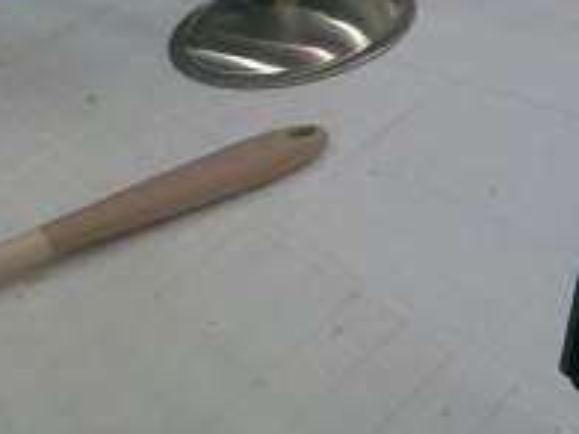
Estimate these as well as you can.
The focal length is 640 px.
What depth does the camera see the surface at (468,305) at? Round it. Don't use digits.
Twenty-two centimetres.
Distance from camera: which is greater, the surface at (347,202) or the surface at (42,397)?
The surface at (347,202).
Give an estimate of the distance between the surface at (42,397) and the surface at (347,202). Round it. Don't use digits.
Fourteen centimetres.
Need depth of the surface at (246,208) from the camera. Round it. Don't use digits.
Twenty-seven centimetres.
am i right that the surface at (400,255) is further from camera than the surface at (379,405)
Yes.
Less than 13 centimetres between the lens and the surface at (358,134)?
No.
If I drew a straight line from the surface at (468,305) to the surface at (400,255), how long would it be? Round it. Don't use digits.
Three centimetres.
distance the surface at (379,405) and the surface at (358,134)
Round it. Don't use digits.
Fourteen centimetres.
